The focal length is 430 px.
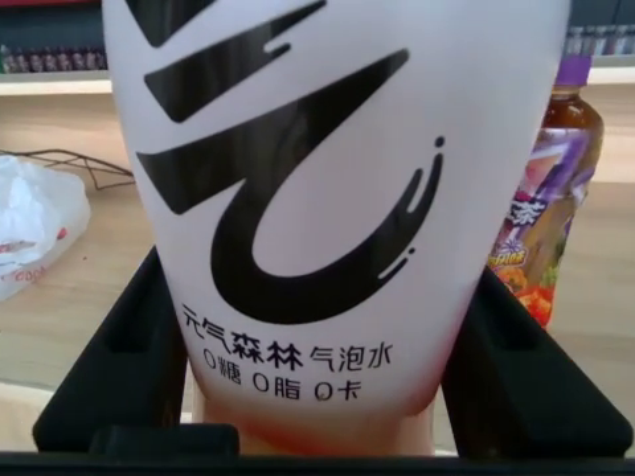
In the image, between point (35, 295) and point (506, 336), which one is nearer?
point (506, 336)

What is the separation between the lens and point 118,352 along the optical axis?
7.8 centimetres

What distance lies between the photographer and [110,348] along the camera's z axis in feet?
0.254

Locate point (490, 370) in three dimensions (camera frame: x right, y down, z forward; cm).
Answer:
(3.0, 2.3, 7.9)

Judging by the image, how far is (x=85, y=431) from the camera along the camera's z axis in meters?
0.062

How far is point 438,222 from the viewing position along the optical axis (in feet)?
0.210

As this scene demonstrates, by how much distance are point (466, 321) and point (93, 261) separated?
1.645ft

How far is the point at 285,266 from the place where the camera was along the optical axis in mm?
64

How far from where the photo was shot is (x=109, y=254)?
19.98 inches

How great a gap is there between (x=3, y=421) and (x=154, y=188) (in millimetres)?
408

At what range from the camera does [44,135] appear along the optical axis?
0.766 metres

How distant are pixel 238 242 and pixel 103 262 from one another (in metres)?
0.492

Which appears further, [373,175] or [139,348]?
[139,348]

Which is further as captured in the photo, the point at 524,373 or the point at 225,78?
the point at 524,373

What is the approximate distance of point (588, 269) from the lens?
0.477 metres

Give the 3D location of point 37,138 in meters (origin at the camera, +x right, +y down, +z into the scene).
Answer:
(-0.527, -0.189, 0.771)

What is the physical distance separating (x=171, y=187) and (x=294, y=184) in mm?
19

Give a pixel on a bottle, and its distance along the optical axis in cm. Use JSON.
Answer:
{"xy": [548, 198], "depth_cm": 30.5}
